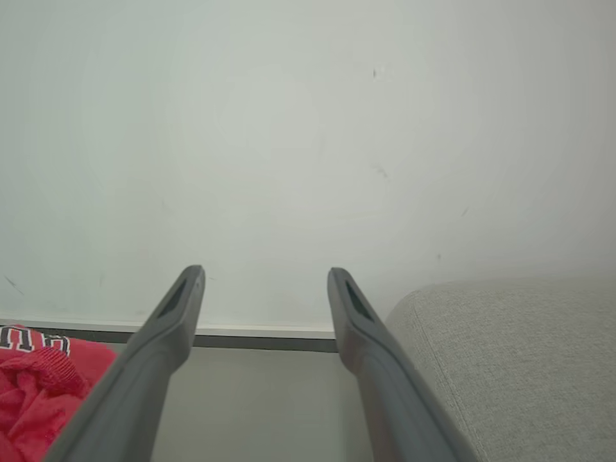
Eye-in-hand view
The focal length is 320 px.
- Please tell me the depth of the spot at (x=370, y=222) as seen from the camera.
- 646 millimeters.
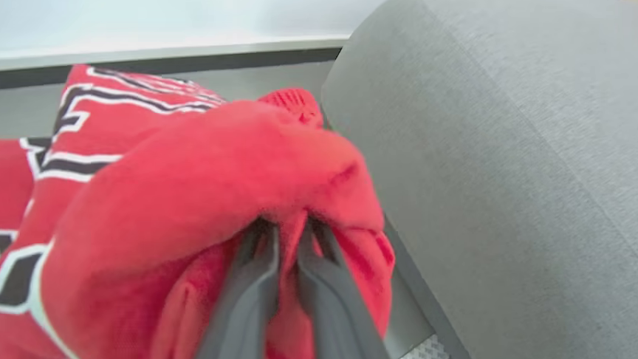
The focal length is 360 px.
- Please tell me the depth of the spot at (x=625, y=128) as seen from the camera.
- 414 millimeters.
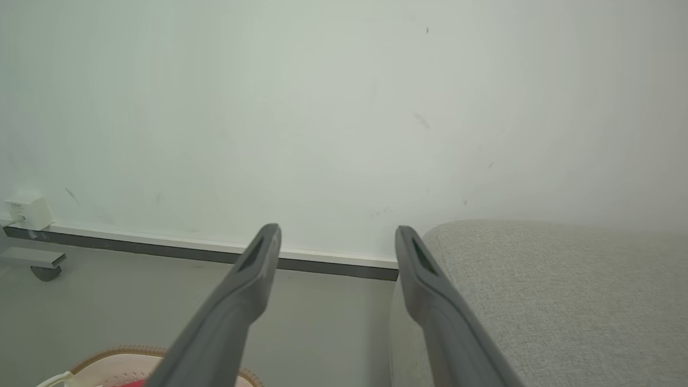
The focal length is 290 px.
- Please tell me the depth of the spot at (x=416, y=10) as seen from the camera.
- 541 millimeters.
